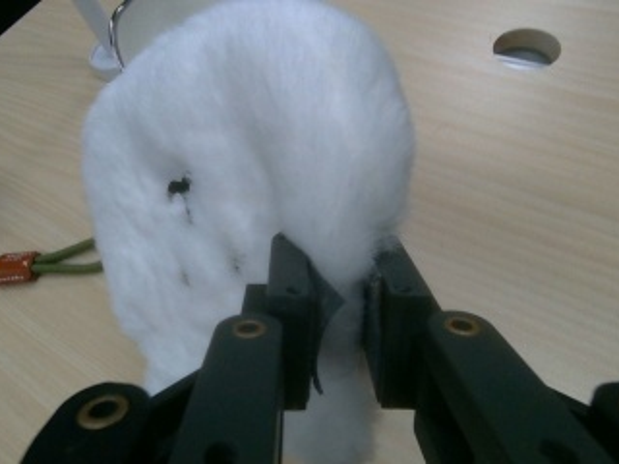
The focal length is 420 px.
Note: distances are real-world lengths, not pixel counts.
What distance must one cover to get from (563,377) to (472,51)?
10.26 inches

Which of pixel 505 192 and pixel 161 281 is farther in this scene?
pixel 505 192

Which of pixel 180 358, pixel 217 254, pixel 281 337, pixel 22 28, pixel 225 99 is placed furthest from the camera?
pixel 22 28

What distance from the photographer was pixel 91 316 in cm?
28.9

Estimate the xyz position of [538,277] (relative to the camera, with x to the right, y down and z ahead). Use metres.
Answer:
(0.137, 0.027, 0.255)

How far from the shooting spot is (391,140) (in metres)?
0.093

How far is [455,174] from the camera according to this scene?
298 millimetres

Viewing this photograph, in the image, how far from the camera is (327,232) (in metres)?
0.093

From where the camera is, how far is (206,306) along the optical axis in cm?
13.0

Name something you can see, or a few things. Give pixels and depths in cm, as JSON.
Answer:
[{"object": "white fur", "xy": [252, 165], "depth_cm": 10.4}]

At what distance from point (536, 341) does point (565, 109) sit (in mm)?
176

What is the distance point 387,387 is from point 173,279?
0.283ft

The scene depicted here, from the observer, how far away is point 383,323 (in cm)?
8.3

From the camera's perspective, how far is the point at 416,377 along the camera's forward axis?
81 millimetres

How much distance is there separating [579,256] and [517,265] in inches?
1.42

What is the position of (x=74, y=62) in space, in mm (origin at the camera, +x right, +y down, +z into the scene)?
(-252, -182, 438)

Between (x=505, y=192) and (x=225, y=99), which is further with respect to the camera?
(x=505, y=192)

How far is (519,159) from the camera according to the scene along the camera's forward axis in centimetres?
29.6
